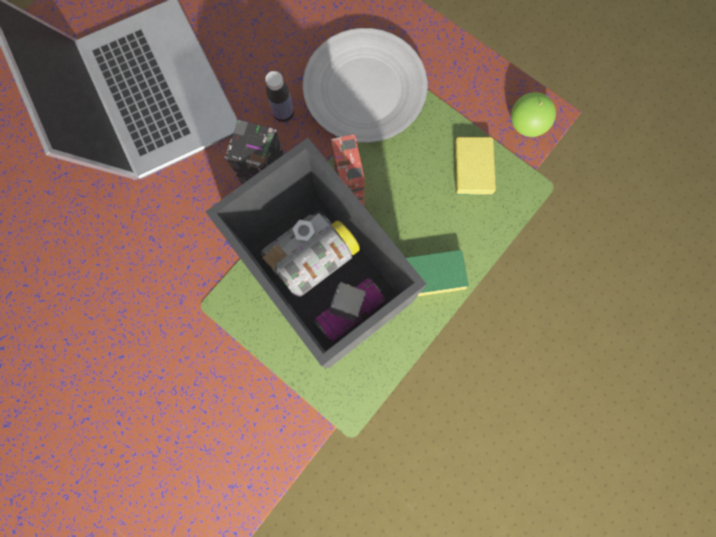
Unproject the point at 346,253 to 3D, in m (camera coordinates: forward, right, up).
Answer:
(0.852, -0.018, 0.023)

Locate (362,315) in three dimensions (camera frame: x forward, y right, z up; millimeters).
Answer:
(979, 7, -86)

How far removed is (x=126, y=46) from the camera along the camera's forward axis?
1121mm

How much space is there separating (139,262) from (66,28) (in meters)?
0.546

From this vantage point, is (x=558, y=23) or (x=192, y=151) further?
(x=558, y=23)

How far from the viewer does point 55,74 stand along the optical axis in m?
0.990

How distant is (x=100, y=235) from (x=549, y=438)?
1.521 metres

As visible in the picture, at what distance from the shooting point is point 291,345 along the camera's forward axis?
1012 mm

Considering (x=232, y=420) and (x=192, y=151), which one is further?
(x=192, y=151)

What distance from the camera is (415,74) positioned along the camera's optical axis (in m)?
1.101

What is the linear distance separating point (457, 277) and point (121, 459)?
0.701 metres

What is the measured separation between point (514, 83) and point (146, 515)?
3.598 ft

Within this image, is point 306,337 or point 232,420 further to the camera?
point 232,420

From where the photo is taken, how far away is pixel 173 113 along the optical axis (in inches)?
43.03

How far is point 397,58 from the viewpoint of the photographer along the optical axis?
111.5 centimetres

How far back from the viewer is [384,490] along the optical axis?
5.850ft

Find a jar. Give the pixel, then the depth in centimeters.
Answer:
[317,258], 83.6 centimeters

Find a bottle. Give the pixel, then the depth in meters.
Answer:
[279,98], 1.009 meters

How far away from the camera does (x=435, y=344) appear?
1877 millimetres
